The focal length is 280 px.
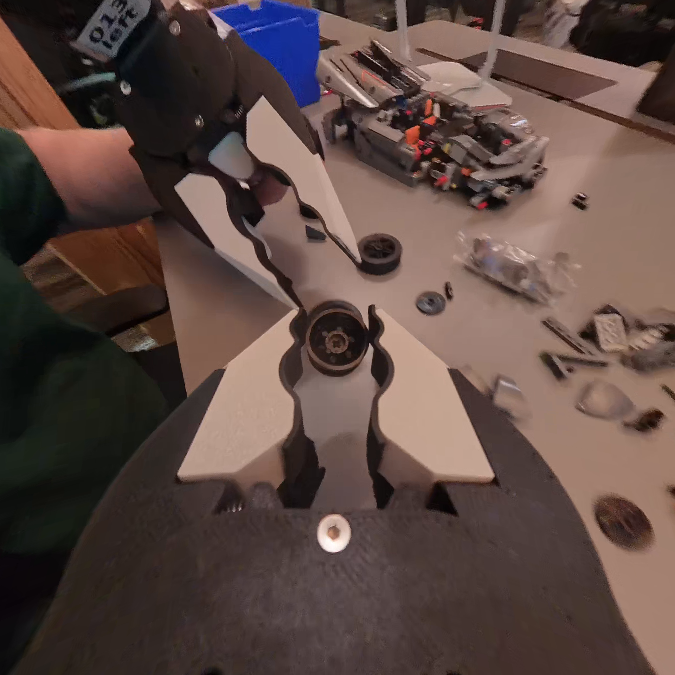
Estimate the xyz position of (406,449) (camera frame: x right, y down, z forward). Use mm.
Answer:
(17, 27, 68)

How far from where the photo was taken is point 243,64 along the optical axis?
152mm

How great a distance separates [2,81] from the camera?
1.449 feet

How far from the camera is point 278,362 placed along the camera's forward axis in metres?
0.10

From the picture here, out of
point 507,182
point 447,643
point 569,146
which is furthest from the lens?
point 569,146

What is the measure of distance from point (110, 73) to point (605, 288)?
115.2 cm

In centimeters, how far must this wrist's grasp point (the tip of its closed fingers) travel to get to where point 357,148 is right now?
31.6

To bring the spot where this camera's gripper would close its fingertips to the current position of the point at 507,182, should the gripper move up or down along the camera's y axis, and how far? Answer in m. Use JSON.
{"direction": "up", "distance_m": 0.151}

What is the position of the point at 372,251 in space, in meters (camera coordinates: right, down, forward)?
(0.032, -0.079, 0.260)

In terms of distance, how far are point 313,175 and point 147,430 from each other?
0.26 meters

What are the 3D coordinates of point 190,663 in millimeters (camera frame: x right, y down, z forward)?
(-19, 42, 37)

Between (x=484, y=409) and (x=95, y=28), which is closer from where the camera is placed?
(x=484, y=409)

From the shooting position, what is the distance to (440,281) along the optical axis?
25.1 centimetres

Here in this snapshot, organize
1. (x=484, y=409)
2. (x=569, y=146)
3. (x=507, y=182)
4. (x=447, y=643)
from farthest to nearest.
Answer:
(x=569, y=146) → (x=507, y=182) → (x=484, y=409) → (x=447, y=643)

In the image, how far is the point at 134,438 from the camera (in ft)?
0.81

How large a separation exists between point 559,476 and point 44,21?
0.31m

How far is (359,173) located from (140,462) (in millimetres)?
385

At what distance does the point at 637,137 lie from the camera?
34.3 centimetres

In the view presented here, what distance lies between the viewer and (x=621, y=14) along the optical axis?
48.88 inches

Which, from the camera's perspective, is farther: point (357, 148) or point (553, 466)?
point (357, 148)

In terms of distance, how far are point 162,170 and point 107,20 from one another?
0.06 meters

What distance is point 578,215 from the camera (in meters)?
0.28

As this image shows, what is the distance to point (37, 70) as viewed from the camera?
1.699 feet

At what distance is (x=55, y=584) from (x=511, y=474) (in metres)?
0.27

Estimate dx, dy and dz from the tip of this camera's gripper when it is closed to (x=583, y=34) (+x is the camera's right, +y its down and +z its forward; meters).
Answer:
(1.155, -1.406, 1.176)

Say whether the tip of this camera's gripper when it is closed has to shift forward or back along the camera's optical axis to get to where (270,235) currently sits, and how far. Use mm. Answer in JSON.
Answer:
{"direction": "forward", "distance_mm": 156}

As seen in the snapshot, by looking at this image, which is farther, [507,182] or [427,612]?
[507,182]
